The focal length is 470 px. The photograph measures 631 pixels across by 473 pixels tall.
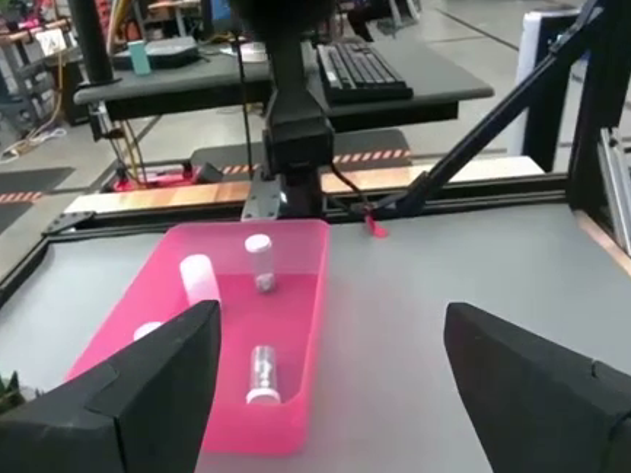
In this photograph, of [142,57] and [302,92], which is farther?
[142,57]

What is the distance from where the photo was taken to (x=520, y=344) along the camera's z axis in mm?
83

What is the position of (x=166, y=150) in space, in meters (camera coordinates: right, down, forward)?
(-0.993, -0.573, 3.103)

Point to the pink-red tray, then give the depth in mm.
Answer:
[303, 287], 515 mm

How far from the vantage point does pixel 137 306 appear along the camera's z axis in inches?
17.43

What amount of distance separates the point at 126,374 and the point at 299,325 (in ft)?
1.32

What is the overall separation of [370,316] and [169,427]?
404mm

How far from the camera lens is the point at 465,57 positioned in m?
3.67

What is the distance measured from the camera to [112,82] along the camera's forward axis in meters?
0.86

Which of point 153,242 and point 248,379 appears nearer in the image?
point 248,379

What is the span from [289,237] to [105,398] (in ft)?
1.51

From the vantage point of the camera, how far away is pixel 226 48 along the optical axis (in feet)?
3.37

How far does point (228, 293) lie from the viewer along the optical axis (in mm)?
517

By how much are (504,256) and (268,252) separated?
0.26m

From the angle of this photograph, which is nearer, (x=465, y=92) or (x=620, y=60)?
(x=620, y=60)

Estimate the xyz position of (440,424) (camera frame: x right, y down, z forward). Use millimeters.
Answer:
(94, 142, 359)

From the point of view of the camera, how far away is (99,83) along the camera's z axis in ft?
2.80

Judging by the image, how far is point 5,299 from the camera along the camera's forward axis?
535 millimetres
